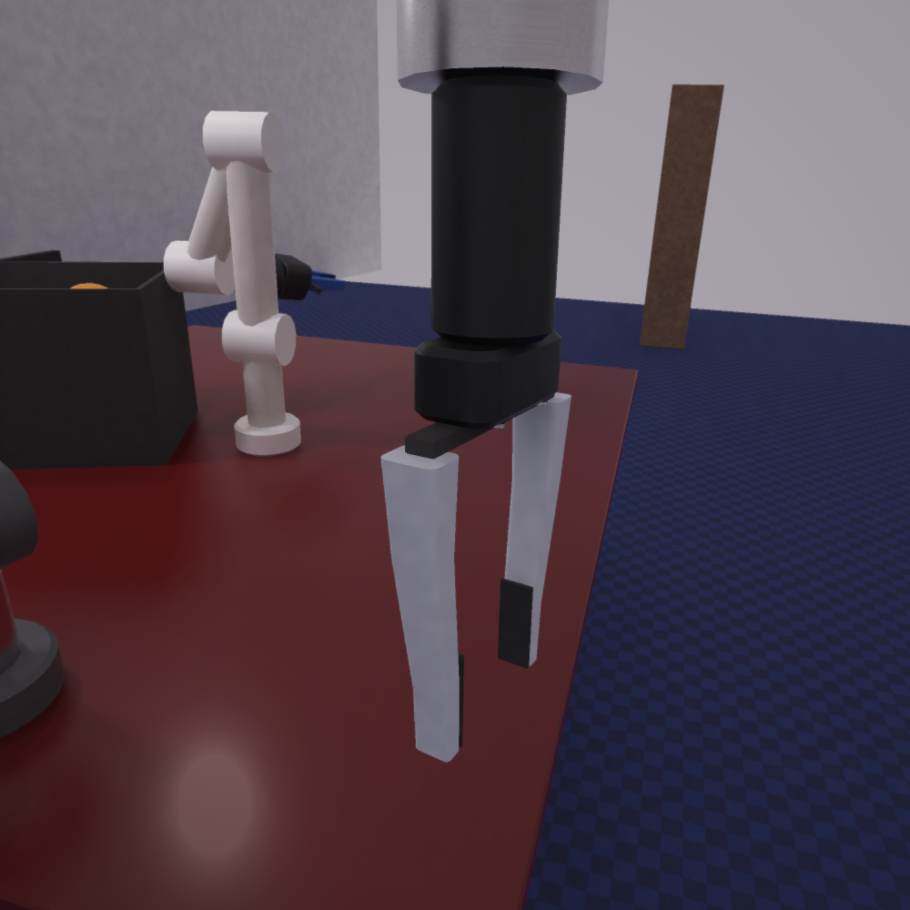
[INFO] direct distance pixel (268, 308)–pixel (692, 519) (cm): 159.6
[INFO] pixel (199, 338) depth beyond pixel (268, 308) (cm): 59.7
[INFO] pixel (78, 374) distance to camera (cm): 85.4
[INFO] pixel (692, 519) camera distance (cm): 213.3
